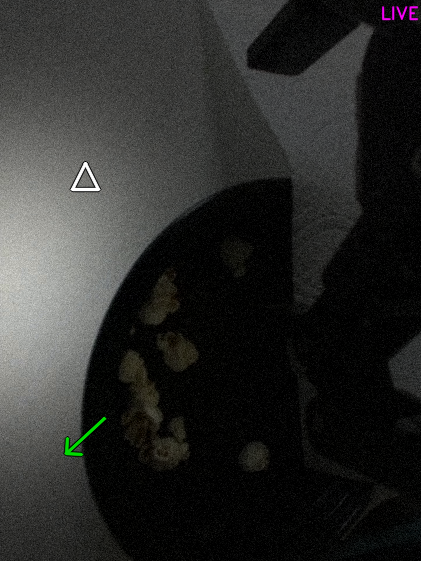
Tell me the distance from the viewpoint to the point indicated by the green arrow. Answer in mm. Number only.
191
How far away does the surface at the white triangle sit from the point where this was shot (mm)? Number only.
186
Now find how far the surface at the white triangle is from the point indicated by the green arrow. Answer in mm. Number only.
122
